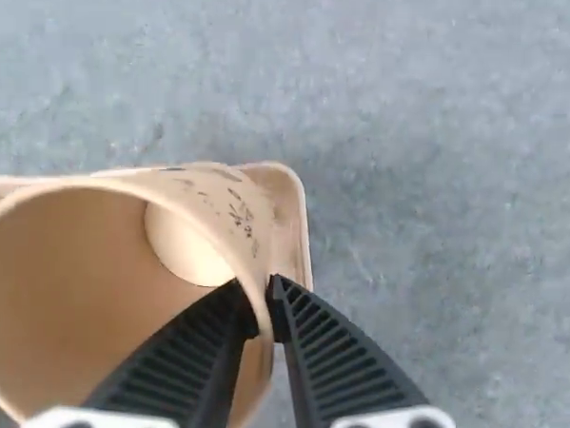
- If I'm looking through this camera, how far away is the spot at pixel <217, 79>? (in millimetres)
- 385 millimetres.
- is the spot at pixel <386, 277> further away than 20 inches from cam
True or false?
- False.
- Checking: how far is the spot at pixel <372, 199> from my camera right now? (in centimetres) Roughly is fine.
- 36 centimetres.
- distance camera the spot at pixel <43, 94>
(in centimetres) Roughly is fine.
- 38 centimetres.
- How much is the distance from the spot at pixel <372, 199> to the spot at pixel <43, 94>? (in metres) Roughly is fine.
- 0.30 metres.
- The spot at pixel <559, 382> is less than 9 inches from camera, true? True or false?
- False.
